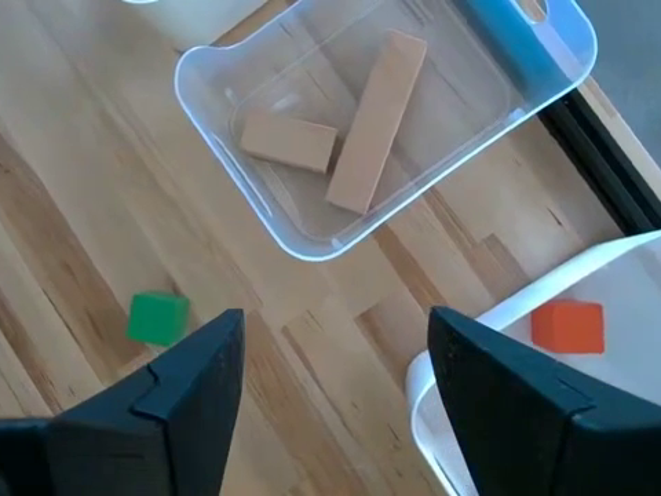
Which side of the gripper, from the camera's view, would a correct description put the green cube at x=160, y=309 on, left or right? left
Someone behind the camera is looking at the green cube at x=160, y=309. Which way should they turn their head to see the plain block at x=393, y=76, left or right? right
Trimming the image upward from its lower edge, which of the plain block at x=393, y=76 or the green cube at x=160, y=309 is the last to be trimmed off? the plain block
